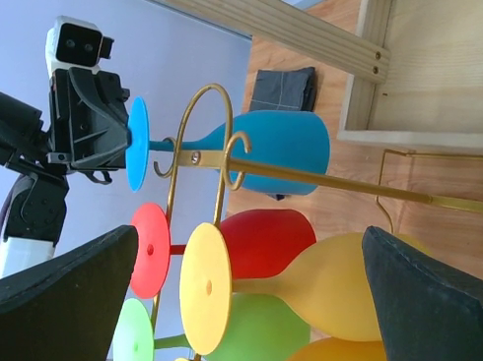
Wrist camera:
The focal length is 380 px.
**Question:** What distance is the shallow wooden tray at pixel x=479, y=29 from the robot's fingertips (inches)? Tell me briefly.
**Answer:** The gap is 17.6 inches.

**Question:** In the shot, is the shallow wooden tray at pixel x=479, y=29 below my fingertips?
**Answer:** No.

